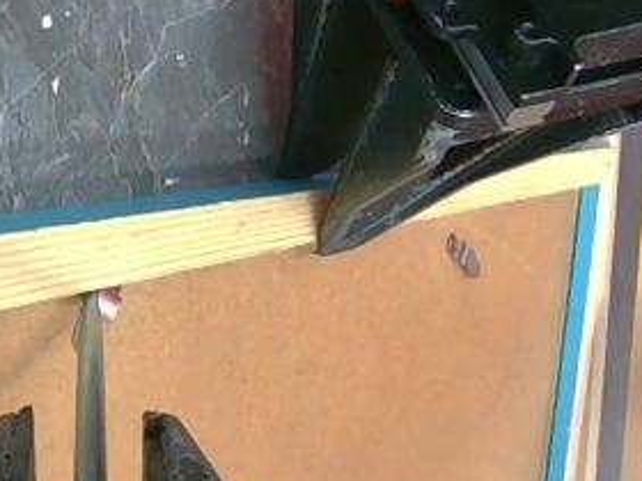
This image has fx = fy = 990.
Question: Taking 9 centimeters as the threshold, is pixel (x=81, y=264) beyond it from the camera? Yes or no?
Answer: Yes.

Question: Distance of pixel (x=434, y=440) from the lens in centimeters?
Answer: 37.7 centimeters, roughly.

Question: When you look at this photo, can you tell me which of the two, pixel (x=290, y=262) or pixel (x=72, y=319), is positioned farther away from the camera that took it?
Answer: I'd go with pixel (x=290, y=262).

Question: Give the depth of pixel (x=225, y=454) relative to the camera. Give it in centimeters.
Answer: I'd estimate 27.0 centimeters.

